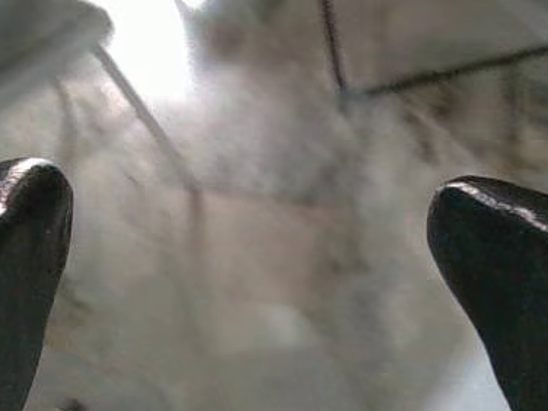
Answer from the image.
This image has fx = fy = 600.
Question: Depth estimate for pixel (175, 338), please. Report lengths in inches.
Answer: 35.7 in

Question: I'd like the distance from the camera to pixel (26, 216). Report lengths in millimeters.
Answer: 79 mm

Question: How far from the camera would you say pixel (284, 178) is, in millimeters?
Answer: 1109 mm

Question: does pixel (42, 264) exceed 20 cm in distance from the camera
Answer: No

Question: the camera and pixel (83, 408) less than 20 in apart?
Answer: No

